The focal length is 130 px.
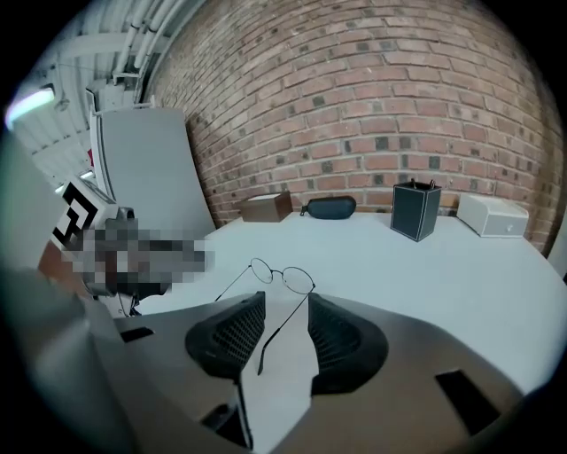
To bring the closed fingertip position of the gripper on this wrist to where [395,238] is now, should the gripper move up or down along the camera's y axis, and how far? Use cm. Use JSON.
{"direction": "up", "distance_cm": 2.6}

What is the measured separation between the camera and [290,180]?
542 millimetres

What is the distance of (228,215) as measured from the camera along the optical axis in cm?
85.7

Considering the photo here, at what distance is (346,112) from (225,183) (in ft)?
2.283

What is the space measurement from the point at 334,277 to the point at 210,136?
901 millimetres

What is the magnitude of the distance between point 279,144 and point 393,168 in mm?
427

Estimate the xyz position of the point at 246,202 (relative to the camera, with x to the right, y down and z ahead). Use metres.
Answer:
(-0.162, -0.104, 0.537)

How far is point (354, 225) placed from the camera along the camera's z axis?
0.370 m

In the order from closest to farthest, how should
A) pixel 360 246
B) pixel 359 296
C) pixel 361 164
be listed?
pixel 359 296 → pixel 360 246 → pixel 361 164

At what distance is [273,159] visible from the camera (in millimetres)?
531

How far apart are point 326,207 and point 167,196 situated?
792 millimetres

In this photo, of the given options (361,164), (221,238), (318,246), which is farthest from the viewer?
(221,238)

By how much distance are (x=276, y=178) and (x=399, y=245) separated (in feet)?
1.649

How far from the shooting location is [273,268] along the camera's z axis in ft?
0.933

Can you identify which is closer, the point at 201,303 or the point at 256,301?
the point at 256,301

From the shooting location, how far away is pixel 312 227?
1.369 ft

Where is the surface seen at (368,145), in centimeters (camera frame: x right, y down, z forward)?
(26.6, -26.5, 35.4)

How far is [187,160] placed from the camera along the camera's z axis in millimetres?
648

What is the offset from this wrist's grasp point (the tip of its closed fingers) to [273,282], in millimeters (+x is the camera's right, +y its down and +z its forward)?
(-17, 53, 141)

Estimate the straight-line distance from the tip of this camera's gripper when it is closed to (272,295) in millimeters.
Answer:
133

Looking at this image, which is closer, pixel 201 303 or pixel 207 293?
pixel 201 303

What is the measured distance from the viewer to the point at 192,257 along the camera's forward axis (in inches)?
5.49

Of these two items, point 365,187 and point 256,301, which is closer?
point 256,301

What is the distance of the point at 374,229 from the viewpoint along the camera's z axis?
0.329 metres

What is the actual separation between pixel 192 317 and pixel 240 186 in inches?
28.10

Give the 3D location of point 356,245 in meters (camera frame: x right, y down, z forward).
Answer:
(0.165, 0.041, 0.289)

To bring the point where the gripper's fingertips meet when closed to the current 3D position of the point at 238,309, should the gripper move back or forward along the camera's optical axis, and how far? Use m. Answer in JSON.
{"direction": "back", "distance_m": 0.033}
